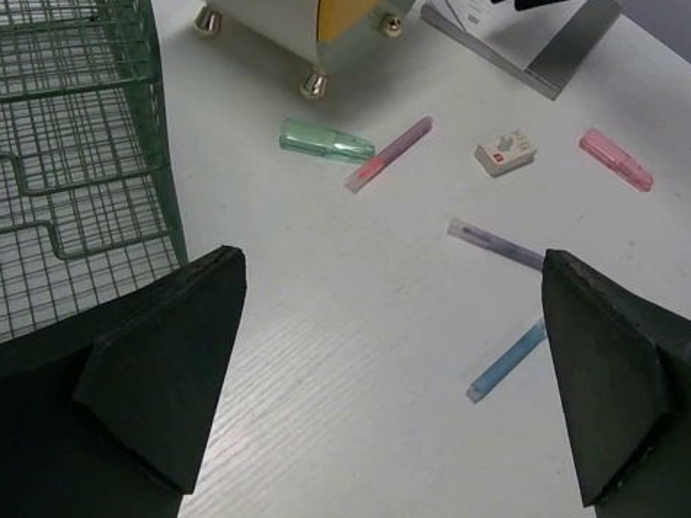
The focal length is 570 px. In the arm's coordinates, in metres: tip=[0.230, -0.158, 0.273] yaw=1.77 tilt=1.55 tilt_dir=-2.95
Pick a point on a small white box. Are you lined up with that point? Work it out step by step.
Small white box: at (511, 152)
Where the gripper would land if it went straight down: (293, 482)
Error right in the picture ~ 0.167 m
Error up in the picture ~ 0.295 m
Picture right, in the arm's axes = (cos(yaw), sin(yaw)) = (cos(1.77), sin(1.77)) = (-0.198, 0.980)
Picture up, in the arm's axes = (-sin(yaw), cos(yaw)) = (-0.980, -0.198)
Move = error right * picture right + error up * picture up = 0.167 * (-0.198, 0.980) + 0.295 * (-0.980, -0.198) = (-0.322, 0.105) m
Goal = tip + move = (0.230, -0.158) + (-0.322, 0.105) = (-0.092, -0.053) m
Distance to move = sqrt((-0.322)**2 + 0.105**2) = 0.339 m
Lined up (within 0.02 m)? 0.339 >= 0.02, so no
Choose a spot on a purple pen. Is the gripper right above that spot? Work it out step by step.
Purple pen: at (371, 169)
Where the gripper would land if it went straight down: (293, 482)
Error right in the picture ~ 0.035 m
Error up in the picture ~ 0.256 m
Picture right, in the arm's axes = (cos(yaw), sin(yaw)) = (cos(1.77), sin(1.77)) = (-0.198, 0.980)
Picture up, in the arm's axes = (-sin(yaw), cos(yaw)) = (-0.980, -0.198)
Move = error right * picture right + error up * picture up = 0.035 * (-0.198, 0.980) + 0.256 * (-0.980, -0.198) = (-0.258, -0.016) m
Goal = tip + move = (0.230, -0.158) + (-0.258, -0.016) = (-0.028, -0.174) m
Distance to move = sqrt((-0.258)**2 + (-0.016)**2) = 0.258 m
Lined up (within 0.02 m)? 0.258 >= 0.02, so no
